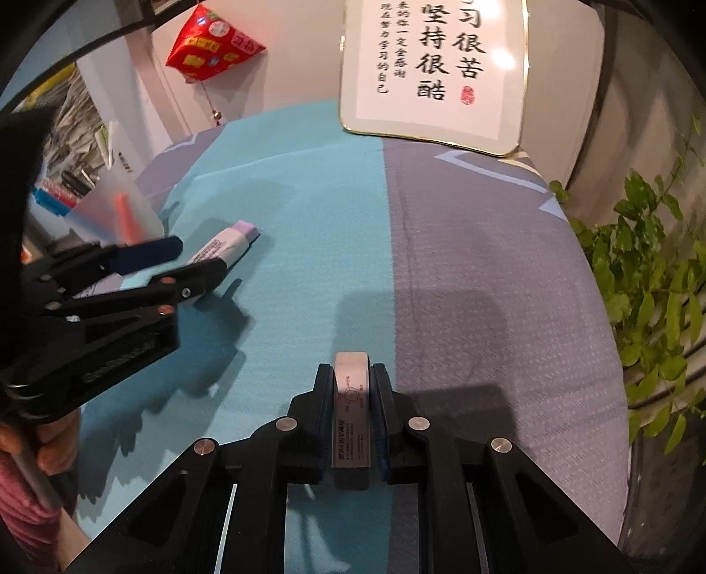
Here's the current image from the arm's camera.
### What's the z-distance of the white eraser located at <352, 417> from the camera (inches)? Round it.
Approximately 4 inches

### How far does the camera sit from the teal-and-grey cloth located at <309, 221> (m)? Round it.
Approximately 0.19 meters

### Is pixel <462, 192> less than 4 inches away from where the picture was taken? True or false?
False

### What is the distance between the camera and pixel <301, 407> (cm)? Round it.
Approximately 9 centimeters

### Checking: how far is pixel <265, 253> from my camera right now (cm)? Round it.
Approximately 18 centimeters

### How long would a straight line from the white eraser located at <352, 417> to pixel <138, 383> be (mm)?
Approximately 151 millimeters

